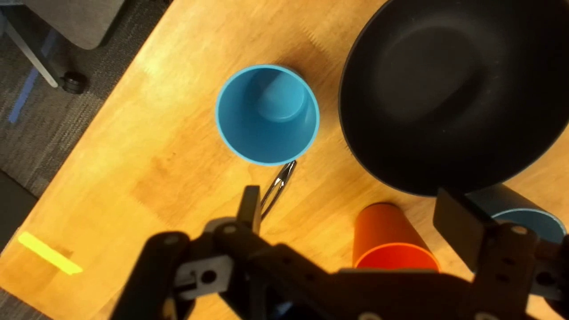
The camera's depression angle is 65°.
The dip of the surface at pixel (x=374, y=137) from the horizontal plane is 63°.
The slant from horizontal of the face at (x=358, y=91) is 62°.
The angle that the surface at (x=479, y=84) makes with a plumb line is 75°.
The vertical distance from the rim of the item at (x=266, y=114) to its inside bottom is 8 centimetres.
